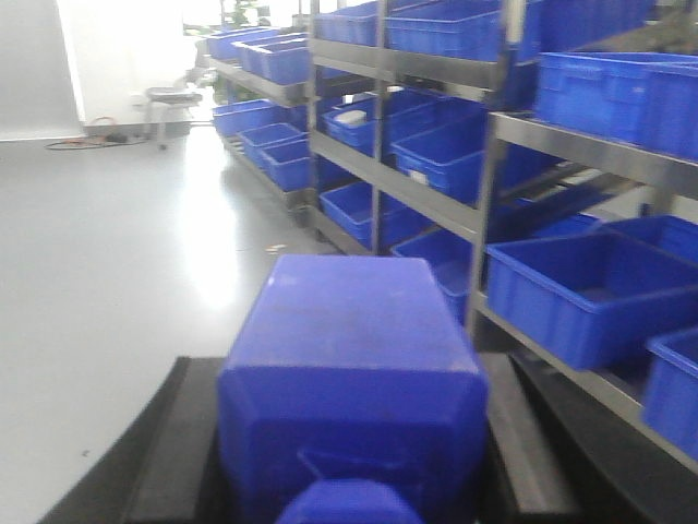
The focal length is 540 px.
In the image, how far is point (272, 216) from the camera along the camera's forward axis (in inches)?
133.14

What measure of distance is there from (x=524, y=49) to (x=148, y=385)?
153.7 centimetres

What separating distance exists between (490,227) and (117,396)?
4.288 ft

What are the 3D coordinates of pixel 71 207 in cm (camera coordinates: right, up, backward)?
(-174.2, 22.2, -344.2)

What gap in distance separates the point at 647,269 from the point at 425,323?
1.331m

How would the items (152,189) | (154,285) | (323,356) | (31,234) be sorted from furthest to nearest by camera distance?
(152,189), (31,234), (154,285), (323,356)

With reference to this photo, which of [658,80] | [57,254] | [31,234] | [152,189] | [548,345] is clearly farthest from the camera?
[152,189]

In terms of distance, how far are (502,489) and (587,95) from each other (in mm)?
1105

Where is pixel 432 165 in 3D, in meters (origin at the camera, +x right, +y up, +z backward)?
(0.255, 0.232, -1.606)

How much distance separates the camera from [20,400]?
5.746ft

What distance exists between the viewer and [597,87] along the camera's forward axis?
1.024 meters

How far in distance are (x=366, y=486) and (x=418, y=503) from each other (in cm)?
1.3

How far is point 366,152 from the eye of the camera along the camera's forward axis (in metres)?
2.158

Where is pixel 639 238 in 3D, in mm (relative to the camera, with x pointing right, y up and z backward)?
(730, 11, -1355)

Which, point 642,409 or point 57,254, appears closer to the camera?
point 642,409

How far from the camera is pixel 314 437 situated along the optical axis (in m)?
0.083

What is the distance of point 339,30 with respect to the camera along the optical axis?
2030 mm

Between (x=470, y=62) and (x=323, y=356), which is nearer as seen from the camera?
(x=323, y=356)

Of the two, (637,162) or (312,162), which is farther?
(312,162)

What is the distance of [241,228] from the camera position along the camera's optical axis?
3.180 m

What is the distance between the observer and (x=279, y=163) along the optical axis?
2.955 metres

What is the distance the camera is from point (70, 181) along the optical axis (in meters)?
3.934

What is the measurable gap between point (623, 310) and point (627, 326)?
0.136 ft
